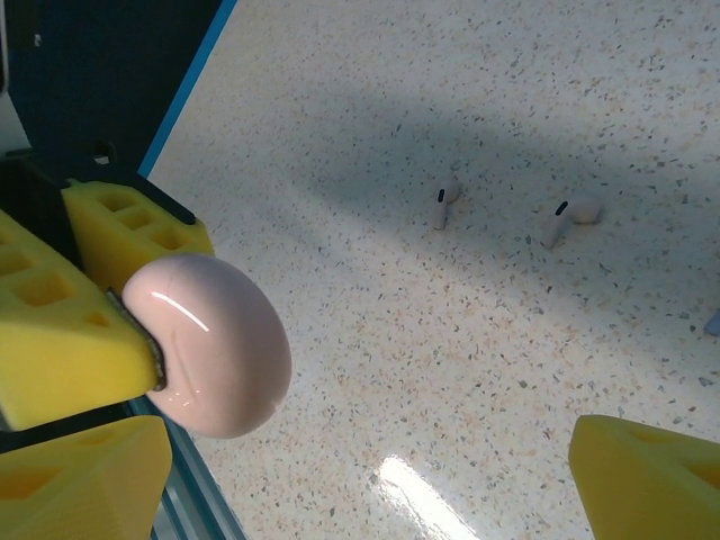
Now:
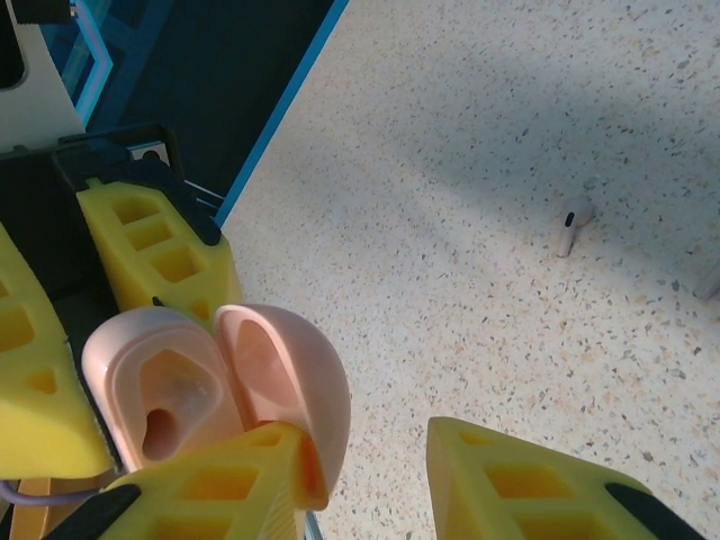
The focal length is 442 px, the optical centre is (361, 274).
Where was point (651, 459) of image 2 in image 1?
[526, 385]
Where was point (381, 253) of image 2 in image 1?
[280, 252]
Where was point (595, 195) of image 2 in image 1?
[460, 174]
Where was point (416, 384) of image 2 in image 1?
[325, 367]
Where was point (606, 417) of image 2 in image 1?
[489, 359]
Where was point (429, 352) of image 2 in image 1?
[333, 336]
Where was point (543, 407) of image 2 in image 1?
[438, 363]
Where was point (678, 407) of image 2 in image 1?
[541, 338]
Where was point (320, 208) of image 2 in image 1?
[215, 219]
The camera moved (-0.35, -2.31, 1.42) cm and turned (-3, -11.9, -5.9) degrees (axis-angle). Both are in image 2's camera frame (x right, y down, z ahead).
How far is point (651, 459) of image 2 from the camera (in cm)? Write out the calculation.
Same point in image 1: (526, 385)
Lens distortion: small
Without the rotation = (526, 385) rotated by (3, 11.9, 5.9) degrees = (625, 394)
Parallax in y = 394 - 459 = -65 px
Pixels from centre = 394 - 274 = 120 px
Depth = (focal length · move down - pixels from centre · move ahead) / parallax = (442 · (-2.31) - 120 · 1.42) / (-65) = (-1021.02 - 170.4) / (-65) = -1191.42 / (-65) = 18.3 cm
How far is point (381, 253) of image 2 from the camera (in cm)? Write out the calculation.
Same point in image 1: (280, 252)
Lens distortion: small
Without the rotation = (280, 252) rotated by (3, 11.9, 5.9) degrees = (376, 226)
Parallax in y = 226 - 253 = -27 px
Pixels from centre = 226 - 274 = -48 px
Depth = (focal length · move down - pixels from centre · move ahead) / parallax = (442 · (-2.31) - (-48) · 1.42) / (-27) = (-1021.02 - (-68.16)) / (-27) = -952.86 / (-27) = 35.3 cm
